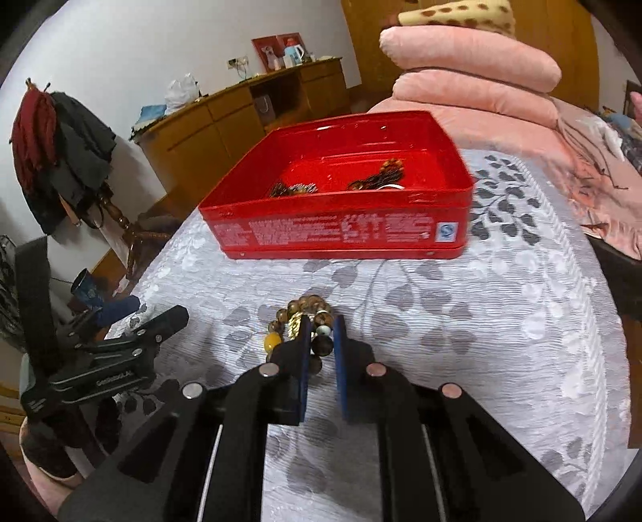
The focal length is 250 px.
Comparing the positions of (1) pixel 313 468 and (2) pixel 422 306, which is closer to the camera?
(1) pixel 313 468

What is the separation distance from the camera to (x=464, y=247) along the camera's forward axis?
7.22 inches

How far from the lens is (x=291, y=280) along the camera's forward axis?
21.5 centimetres

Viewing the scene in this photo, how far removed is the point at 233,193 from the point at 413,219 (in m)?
0.203

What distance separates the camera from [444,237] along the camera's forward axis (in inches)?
6.81

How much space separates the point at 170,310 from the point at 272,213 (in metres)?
0.111

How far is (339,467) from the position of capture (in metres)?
0.107

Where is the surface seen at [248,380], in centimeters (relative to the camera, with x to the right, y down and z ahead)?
(-2.4, 3.8, 7.1)

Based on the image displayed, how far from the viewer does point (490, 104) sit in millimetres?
535

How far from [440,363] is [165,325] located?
0.185 metres

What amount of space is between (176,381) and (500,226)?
330 millimetres

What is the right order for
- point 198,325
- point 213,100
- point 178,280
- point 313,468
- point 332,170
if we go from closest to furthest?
point 313,468 < point 198,325 < point 178,280 < point 332,170 < point 213,100

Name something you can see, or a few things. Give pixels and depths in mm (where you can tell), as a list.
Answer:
- red tin (341,237): 198 mm
- bead bracelet (295,321)

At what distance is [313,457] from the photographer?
0.114m

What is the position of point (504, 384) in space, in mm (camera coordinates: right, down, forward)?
(116, 77, 111)

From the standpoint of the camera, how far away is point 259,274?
230 mm

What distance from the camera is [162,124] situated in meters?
1.035

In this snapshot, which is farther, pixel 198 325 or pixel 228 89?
pixel 228 89
